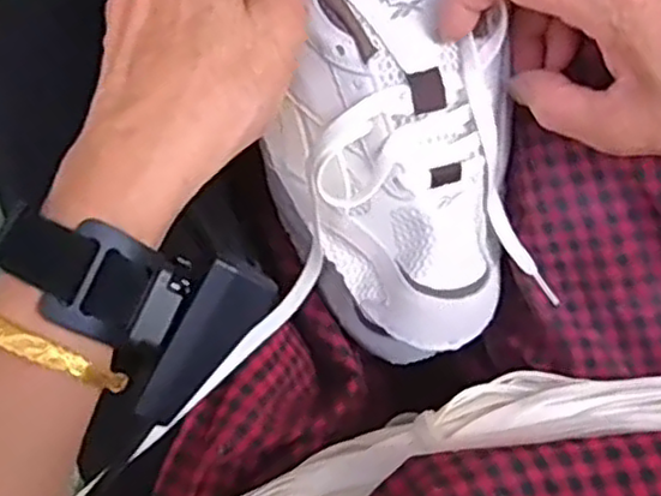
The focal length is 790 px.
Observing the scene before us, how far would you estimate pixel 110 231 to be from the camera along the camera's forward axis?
0.847 feet

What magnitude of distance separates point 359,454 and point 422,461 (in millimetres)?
54

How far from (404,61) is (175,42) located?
109 millimetres

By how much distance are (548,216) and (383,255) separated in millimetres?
82

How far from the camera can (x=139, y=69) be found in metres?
0.280

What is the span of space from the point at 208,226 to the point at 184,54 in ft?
0.384

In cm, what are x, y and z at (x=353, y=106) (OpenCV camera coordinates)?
(1.0, -5.8, 34.1)

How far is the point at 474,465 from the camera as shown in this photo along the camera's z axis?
291 millimetres

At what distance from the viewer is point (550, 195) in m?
0.381

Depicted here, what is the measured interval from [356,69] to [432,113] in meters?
0.043

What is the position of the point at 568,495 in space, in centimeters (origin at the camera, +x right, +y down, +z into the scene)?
(9.0, 9.3, 28.5)

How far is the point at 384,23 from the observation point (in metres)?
0.348

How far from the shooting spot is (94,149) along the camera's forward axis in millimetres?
270

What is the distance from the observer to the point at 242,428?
352 mm

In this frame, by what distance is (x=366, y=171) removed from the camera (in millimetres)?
360

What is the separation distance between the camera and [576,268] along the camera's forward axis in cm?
38.1

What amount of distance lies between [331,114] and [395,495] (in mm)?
164

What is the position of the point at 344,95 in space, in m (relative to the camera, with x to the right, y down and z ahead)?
(0.007, -0.063, 0.345)
